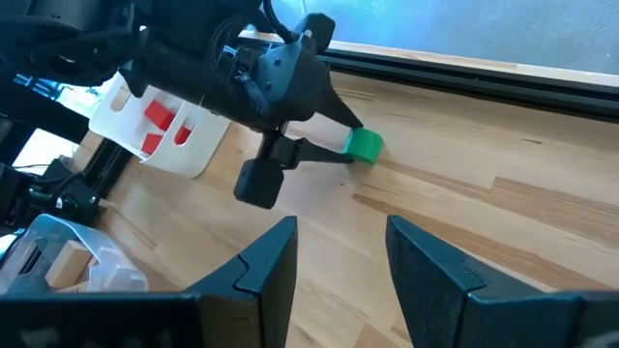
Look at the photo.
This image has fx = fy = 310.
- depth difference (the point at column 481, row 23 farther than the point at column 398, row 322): 939 millimetres
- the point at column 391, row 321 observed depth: 271 millimetres
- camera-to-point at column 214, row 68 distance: 238 millimetres
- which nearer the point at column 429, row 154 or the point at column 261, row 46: the point at column 429, row 154
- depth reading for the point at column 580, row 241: 234 millimetres
